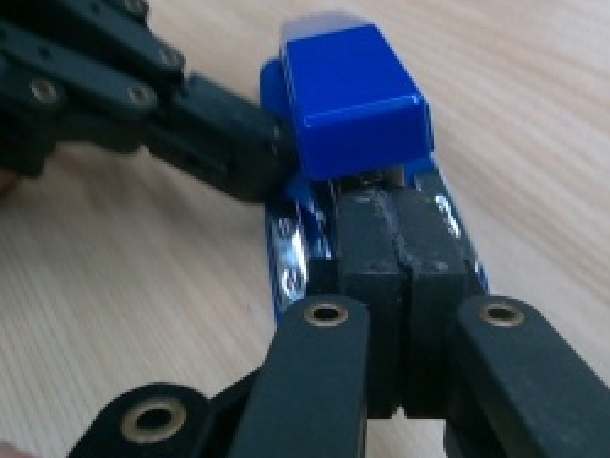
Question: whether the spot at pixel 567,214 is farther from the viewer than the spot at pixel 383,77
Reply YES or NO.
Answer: YES

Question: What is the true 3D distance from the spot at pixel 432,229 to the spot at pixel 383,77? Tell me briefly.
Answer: That's roughly 48 mm.

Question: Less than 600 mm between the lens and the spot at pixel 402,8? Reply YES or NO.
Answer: YES

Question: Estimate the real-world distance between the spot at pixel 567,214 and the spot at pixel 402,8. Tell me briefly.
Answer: 136 mm or so.

